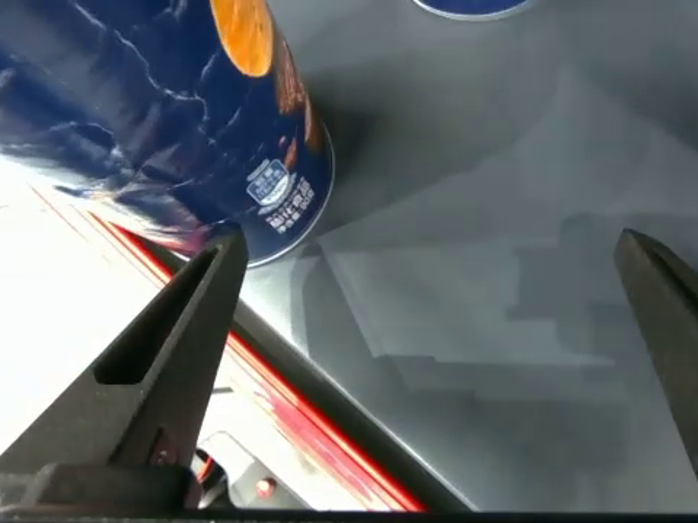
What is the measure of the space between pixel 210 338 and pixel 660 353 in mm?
97

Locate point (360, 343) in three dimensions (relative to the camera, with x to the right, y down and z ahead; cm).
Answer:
(0.4, 2.7, 15.5)

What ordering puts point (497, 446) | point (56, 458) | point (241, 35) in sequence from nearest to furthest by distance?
1. point (56, 458)
2. point (241, 35)
3. point (497, 446)

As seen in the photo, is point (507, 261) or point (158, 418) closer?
point (158, 418)

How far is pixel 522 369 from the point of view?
0.145 metres

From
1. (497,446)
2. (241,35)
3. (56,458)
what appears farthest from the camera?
(497,446)

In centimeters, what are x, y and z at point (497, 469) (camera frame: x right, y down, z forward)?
(4.6, 6.4, 14.1)

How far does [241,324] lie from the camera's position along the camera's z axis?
0.168m

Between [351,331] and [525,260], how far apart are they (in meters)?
0.061

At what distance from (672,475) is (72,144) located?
0.565ft

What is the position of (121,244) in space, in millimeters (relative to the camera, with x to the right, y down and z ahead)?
(-80, -6, 177)

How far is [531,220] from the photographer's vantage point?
15.2 cm

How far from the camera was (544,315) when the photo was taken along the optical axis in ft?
0.480

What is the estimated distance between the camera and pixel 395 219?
0.160 m

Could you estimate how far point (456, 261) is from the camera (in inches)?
6.06

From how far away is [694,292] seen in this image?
3.55 inches

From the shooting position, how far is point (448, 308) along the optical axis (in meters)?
0.152

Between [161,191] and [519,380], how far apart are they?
11.4 cm

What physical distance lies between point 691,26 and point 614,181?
0.211 ft

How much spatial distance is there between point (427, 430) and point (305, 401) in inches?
1.62

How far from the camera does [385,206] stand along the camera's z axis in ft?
0.531

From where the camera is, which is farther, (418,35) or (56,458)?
(418,35)

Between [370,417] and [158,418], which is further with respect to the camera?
[370,417]
